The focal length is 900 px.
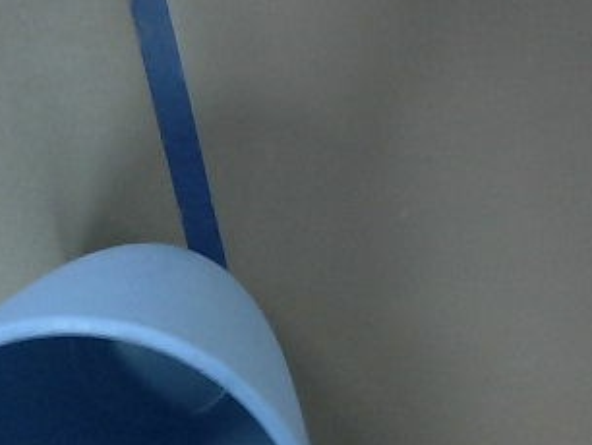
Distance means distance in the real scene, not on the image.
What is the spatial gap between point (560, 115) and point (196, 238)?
10.7cm

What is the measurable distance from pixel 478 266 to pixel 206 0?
0.355ft

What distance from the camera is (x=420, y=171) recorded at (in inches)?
9.99

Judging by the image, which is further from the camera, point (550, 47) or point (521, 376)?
point (521, 376)

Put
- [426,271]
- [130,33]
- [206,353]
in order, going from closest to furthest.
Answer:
1. [206,353]
2. [130,33]
3. [426,271]

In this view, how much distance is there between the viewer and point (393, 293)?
0.865 feet

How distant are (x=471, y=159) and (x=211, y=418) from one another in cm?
10.4

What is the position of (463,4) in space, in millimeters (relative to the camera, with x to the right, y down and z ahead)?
(44, -58, 241)

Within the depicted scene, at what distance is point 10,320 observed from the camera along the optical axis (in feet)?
0.488

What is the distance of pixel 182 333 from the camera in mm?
154

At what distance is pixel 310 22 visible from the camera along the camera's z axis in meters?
0.239

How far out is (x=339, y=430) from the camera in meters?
0.275

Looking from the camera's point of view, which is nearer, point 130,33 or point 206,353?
point 206,353

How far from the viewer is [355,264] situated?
260mm

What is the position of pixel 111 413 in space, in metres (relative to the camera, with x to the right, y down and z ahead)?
(-0.052, 0.054, 0.251)

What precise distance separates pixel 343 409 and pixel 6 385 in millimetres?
105

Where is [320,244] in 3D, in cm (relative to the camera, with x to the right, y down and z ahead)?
(0.7, 0.6, 25.7)

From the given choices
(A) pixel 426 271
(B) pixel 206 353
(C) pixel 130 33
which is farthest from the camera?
(A) pixel 426 271

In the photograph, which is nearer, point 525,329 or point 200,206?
point 200,206

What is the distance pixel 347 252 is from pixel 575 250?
0.066 metres

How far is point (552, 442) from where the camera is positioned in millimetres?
283

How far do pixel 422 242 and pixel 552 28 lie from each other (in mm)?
68

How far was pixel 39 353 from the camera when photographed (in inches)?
9.19
